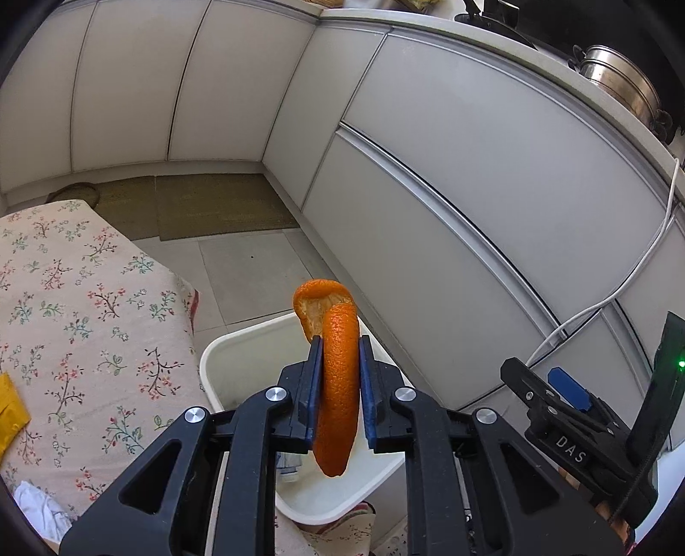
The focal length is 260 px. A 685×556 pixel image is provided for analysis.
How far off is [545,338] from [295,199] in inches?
31.58

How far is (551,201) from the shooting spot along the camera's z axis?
1.028 feet

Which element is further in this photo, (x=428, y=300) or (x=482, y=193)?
(x=428, y=300)

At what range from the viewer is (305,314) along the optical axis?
5.64 inches

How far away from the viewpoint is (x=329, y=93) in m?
0.639

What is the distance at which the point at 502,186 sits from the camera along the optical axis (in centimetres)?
37.4

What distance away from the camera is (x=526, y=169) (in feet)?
1.095

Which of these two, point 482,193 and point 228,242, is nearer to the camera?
point 482,193

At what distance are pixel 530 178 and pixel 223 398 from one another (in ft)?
1.911

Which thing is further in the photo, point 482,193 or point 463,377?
point 463,377

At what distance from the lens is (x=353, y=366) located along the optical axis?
0.103m

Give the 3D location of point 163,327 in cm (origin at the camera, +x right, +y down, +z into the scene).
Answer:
(-19.4, 5.2, 23.5)

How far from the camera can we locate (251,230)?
0.807 metres

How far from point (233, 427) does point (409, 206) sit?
1.747ft

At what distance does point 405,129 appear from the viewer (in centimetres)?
49.3

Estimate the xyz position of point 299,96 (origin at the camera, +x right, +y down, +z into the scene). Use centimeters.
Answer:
(-15.0, -63.2, 74.7)

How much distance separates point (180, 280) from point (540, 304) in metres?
0.559
